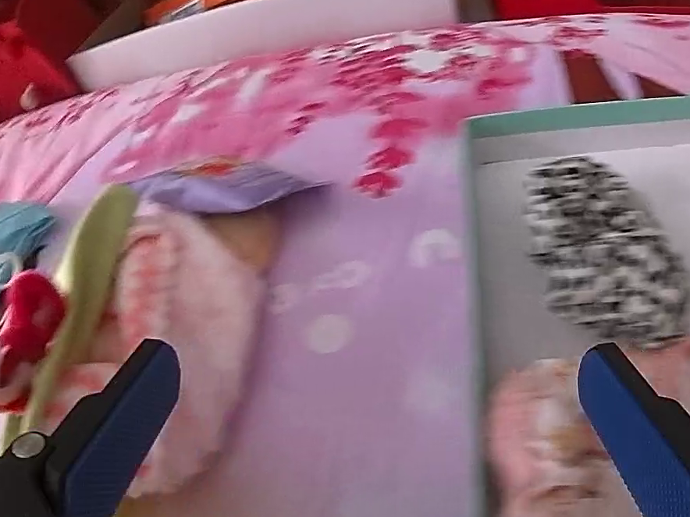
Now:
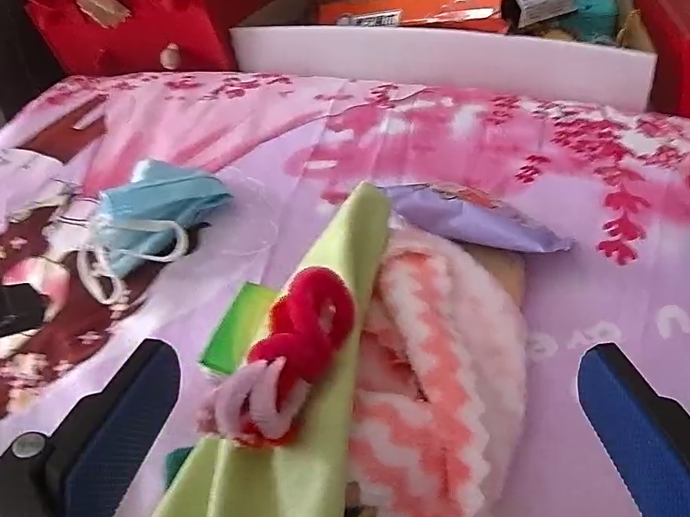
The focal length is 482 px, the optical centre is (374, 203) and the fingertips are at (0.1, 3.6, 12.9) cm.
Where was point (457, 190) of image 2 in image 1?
[197, 166]
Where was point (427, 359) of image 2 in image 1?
[127, 329]
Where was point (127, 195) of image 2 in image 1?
out of view
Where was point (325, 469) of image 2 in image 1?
[28, 426]
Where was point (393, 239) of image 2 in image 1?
[133, 227]
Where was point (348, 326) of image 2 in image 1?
[60, 316]
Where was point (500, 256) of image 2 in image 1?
[238, 218]
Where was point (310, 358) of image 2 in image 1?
[27, 346]
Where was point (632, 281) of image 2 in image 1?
[389, 211]
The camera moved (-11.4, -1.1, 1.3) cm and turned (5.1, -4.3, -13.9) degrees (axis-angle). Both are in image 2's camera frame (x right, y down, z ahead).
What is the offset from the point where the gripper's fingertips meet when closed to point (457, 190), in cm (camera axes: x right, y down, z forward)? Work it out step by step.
Match in image 1: (197, 166)
Lens distortion: small
With the camera's turn undone = (197, 166) rotated by (-5.1, 4.3, 13.9) degrees = (246, 173)
Parallax in x = 246 - 457 = -211 px
Pixels from centre = 246 - 374 = -128 px
Depth = (focal length * move right - pixels from centre * move ahead) / parallax = (482 * (-11.4) - (-128) * 1.3) / (-211) = (-5494.8 - (-166.4)) / (-211) = -5328.4 / (-211) = 25.3 cm
Right of the camera = (x - centre x) * depth / focal length = (457 - 374) * 25.3 / 482 = 4.4 cm
Down from the camera = (y - centre y) * depth / focal length = (190 - 203) * 25.3 / 482 = -0.7 cm
Offset = (right, down, depth) - fingertips = (4.4, -0.7, 25.3) - (0.1, 3.6, 12.9) = (4.3, -4.3, 12.4) cm
Is that point where the fingertips would close? no
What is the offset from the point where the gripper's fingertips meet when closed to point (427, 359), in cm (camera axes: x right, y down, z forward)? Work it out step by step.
Match in image 1: (127, 329)
Lens distortion: too large to triangulate
Depth by eye ~ 15.8 cm
Right of the camera ~ 1.8 cm
Down from the camera ~ 5.3 cm
Offset = (right, down, depth) - fingertips = (1.8, 5.3, 15.8) - (0.1, 3.6, 12.9) = (1.7, 1.7, 2.9) cm
Is that point where the fingertips would close? no
